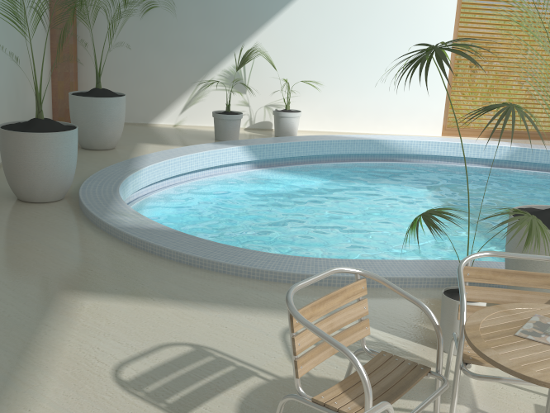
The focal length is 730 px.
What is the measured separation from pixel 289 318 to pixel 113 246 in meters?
2.96

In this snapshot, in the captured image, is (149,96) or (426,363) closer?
(426,363)

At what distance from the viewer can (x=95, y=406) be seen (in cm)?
332

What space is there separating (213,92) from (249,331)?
7.00 meters

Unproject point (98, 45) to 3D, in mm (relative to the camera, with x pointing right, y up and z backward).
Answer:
(-2472, 2266, -10403)

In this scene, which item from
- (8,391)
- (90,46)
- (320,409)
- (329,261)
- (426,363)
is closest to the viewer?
(320,409)

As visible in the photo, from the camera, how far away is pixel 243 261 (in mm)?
5059

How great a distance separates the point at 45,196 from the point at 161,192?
1.80m

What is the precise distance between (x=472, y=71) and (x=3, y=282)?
15831 millimetres

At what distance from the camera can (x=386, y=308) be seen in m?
4.59

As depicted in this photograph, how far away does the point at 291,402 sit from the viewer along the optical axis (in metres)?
3.43

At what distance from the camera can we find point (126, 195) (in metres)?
7.26

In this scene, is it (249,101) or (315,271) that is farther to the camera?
(249,101)

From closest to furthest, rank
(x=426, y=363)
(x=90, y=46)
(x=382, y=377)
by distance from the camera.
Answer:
(x=382, y=377) < (x=426, y=363) < (x=90, y=46)

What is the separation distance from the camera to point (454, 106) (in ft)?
62.1

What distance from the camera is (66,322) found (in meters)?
4.16

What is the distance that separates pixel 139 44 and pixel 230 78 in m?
1.36

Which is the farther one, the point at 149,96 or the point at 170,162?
the point at 149,96

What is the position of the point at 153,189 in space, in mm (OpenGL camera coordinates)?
(-1343, 187, -8146)

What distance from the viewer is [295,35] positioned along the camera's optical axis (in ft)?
34.7

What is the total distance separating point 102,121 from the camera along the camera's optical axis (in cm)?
861

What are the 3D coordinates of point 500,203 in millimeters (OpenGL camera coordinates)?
(2619, 34, -8439)

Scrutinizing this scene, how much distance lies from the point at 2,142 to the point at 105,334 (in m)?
2.93
